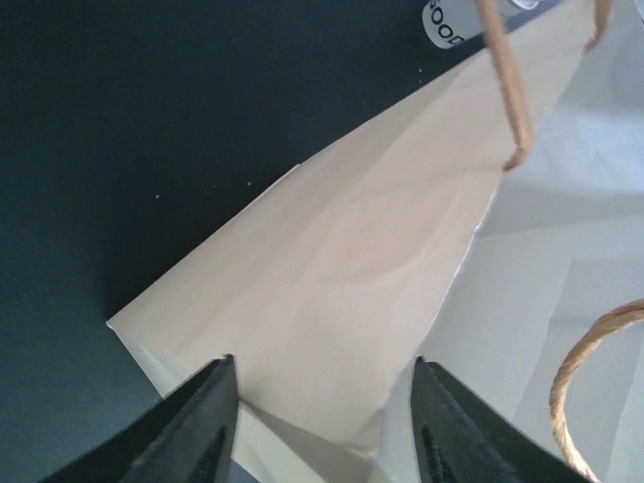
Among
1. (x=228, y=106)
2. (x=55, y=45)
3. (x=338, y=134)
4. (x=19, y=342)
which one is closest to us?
(x=19, y=342)

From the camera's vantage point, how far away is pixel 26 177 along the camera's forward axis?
0.265 metres

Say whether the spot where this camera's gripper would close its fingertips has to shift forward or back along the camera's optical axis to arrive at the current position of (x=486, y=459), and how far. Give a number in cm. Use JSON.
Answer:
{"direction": "back", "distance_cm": 4.2}

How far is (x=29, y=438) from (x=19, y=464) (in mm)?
15

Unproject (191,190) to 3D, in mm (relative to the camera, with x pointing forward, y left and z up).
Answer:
(323, 108, 44)

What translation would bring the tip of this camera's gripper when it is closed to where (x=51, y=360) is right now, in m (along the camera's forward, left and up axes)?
(0.167, 0.183, -0.045)

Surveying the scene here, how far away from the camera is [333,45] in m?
0.415

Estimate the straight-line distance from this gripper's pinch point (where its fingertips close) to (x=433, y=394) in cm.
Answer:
2.9

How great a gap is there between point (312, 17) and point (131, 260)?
0.300 meters

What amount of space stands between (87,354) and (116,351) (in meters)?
0.018

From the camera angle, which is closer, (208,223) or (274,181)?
(208,223)

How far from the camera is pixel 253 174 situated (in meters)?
0.353

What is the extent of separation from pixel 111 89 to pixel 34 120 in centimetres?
5.7

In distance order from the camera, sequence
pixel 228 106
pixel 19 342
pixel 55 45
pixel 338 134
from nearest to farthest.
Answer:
pixel 19 342 → pixel 55 45 → pixel 228 106 → pixel 338 134

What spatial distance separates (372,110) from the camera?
0.436 m

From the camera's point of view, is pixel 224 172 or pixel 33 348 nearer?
pixel 33 348

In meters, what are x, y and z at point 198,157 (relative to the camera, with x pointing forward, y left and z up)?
(0.329, 0.104, 0.072)

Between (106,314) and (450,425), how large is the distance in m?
0.281

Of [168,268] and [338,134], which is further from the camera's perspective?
[338,134]

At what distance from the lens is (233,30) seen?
0.356m

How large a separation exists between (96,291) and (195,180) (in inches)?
4.44

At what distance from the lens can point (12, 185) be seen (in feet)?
0.855

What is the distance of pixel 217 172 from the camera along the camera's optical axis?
33.6 cm

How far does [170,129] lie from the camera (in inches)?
12.53

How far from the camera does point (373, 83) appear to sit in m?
0.441

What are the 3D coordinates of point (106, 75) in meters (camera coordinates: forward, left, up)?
(0.297, 0.165, 0.128)

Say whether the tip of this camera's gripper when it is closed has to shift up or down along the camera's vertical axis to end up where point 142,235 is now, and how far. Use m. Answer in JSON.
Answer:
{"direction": "up", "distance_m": 0.039}
